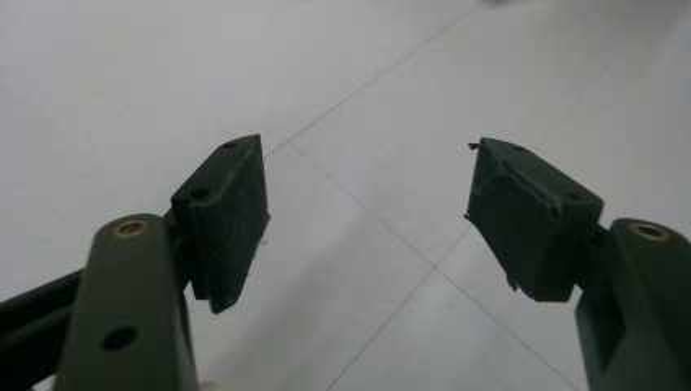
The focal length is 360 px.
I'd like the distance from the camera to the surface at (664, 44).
about 0.231m
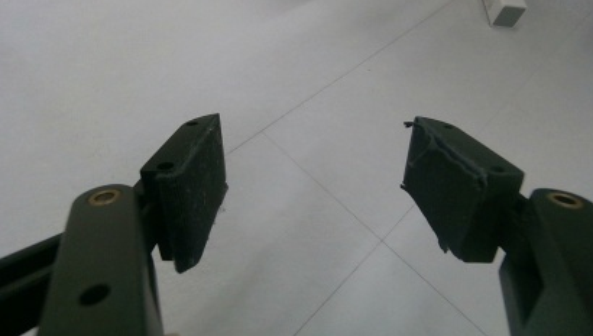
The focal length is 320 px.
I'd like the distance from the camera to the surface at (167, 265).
about 0.146m
